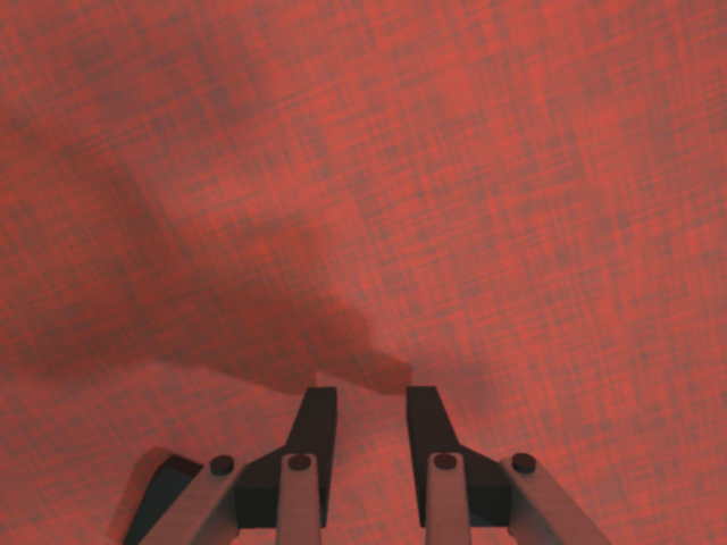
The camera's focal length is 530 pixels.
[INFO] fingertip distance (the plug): 2.6 in
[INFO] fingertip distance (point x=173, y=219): 2.7 in
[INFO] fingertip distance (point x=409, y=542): 2.2 in
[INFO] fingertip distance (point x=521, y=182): 2.7 in
